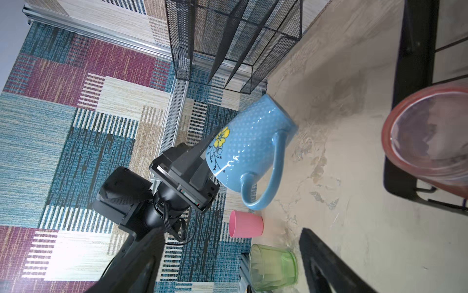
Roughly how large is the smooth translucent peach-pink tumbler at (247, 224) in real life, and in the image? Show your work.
True span ≈ 12.1 cm
Opposite edges: (229, 223), (263, 225)
Apparent span = √((263 - 229)² + (225 - 223)²) = 34 px
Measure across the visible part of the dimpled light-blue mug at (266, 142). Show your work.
True span ≈ 8.8 cm
Opposite edges: (226, 186), (290, 117)
Apparent span = √((290 - 226)² + (186 - 117)²) = 94 px
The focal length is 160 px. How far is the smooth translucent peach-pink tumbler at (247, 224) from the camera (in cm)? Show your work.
Distance = focal length × true span / apparent span = 160 × 12.1 / 34 = 56.9 cm
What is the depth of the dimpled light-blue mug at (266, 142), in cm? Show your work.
Distance = focal length × true span / apparent span = 160 × 8.8 / 94 = 15.0 cm
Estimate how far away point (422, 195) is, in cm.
19.6
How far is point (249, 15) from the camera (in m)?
0.515
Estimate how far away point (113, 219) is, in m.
0.256
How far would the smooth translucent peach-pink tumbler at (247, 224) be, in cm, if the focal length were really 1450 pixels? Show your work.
Distance = focal length × true span / apparent span = 1450 × 12.1 / 34 = 516.0 cm
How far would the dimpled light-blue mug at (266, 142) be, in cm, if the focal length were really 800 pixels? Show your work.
Distance = focal length × true span / apparent span = 800 × 8.8 / 94 = 74.9 cm
